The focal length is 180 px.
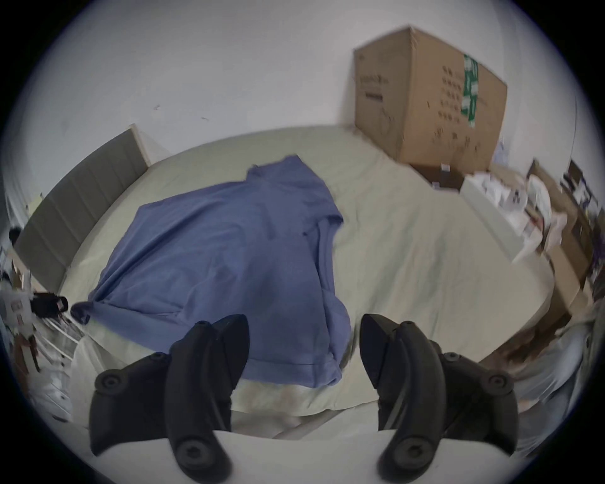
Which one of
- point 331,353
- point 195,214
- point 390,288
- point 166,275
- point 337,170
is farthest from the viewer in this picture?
point 337,170

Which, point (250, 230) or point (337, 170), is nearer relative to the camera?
point (250, 230)

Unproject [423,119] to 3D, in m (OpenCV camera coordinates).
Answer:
(0.400, -0.403, 0.407)

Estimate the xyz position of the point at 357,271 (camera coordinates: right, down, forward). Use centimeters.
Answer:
(8.8, 4.6, 27.5)

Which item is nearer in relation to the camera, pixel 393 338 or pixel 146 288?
pixel 393 338

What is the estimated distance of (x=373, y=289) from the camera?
9.90 inches

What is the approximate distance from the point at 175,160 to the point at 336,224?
1060mm

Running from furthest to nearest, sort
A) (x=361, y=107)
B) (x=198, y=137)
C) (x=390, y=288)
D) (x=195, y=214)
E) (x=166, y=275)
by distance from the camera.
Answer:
(x=198, y=137) → (x=361, y=107) → (x=195, y=214) → (x=166, y=275) → (x=390, y=288)

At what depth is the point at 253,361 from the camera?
0.613 ft

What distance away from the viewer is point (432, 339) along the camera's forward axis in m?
0.185

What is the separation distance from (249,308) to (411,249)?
29.4 centimetres

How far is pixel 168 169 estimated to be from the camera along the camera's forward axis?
732 mm

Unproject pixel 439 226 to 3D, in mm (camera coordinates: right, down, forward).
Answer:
(307, -36, 325)

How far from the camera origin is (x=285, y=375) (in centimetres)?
17.3

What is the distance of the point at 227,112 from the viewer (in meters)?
0.839

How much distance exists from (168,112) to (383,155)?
51.75 inches

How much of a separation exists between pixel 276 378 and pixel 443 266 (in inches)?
12.77

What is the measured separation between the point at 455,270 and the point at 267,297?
0.336 meters

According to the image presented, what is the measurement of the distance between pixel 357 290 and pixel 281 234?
0.554ft

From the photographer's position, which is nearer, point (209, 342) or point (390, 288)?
point (209, 342)

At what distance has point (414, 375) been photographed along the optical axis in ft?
0.151

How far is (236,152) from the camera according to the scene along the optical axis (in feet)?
2.306

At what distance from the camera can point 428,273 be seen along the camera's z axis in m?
0.256
